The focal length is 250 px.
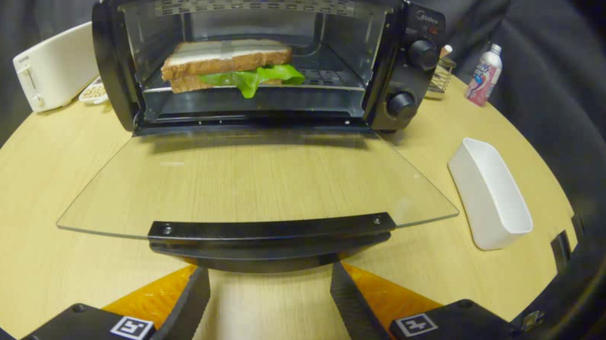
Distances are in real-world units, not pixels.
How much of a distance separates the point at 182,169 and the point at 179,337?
18.8 centimetres

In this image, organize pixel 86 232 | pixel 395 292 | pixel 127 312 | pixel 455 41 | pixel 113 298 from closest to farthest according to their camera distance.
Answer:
pixel 127 312, pixel 395 292, pixel 113 298, pixel 86 232, pixel 455 41

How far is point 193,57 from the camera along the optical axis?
0.183 metres

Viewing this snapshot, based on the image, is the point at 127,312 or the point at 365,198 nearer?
the point at 127,312

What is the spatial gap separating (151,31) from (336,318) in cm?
35.6

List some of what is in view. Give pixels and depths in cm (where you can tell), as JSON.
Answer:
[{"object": "toaster oven", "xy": [268, 58], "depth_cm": 19.5}, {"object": "tray", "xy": [489, 192]}, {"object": "sandwich", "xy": [231, 66], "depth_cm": 18.6}, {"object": "table", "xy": [26, 221]}, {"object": "bottle", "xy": [484, 75]}, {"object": "door handle", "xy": [270, 237], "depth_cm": 12.4}]

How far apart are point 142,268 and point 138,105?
0.589 ft

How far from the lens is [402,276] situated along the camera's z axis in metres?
0.184

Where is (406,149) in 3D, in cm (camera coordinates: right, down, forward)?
(13.6, -2.9, 30.4)

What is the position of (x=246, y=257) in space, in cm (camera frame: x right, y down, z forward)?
(-2.9, 5.3, 12.2)

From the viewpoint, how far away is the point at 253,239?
0.402ft

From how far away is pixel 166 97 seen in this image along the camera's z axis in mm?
237

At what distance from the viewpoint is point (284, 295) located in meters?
0.161

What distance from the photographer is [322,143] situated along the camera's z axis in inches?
11.02

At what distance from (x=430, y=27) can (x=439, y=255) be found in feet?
0.835

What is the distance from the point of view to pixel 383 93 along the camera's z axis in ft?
0.805

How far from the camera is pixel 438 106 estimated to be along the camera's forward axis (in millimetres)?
428

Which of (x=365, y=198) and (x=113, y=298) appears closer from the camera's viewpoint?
(x=113, y=298)
